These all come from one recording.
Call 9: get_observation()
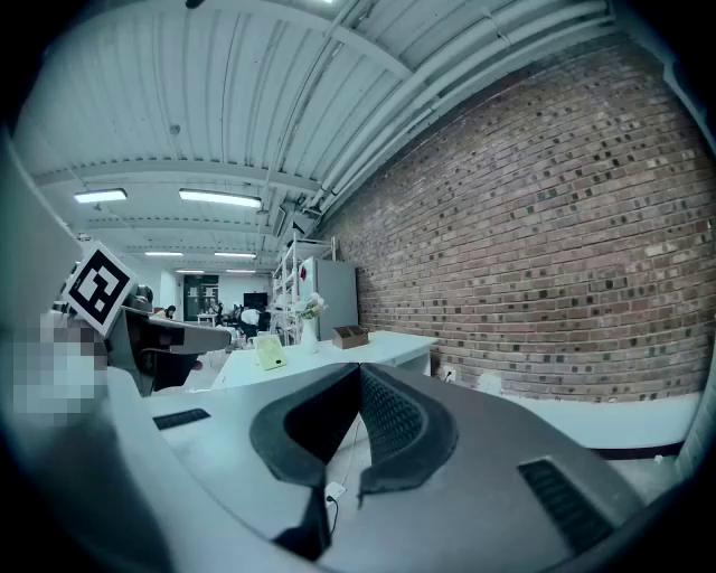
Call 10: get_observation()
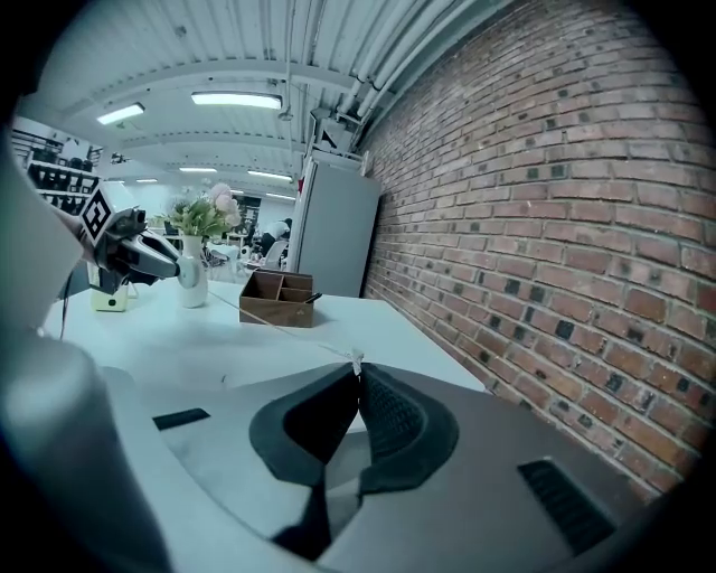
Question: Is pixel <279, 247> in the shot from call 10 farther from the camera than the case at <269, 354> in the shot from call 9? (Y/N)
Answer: Y

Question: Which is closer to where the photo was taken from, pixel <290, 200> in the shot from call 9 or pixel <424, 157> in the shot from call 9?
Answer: pixel <424, 157> in the shot from call 9

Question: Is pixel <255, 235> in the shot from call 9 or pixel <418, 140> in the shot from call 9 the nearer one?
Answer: pixel <418, 140> in the shot from call 9

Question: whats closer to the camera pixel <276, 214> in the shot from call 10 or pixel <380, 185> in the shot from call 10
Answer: pixel <380, 185> in the shot from call 10

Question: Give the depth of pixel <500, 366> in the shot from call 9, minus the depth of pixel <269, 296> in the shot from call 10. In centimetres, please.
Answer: 31 cm

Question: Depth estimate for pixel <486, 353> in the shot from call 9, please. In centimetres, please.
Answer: about 89 cm

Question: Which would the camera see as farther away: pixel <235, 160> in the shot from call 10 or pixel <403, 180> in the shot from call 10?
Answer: pixel <235, 160> in the shot from call 10

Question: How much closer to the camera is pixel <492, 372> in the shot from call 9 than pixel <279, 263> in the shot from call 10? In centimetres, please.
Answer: 140 cm

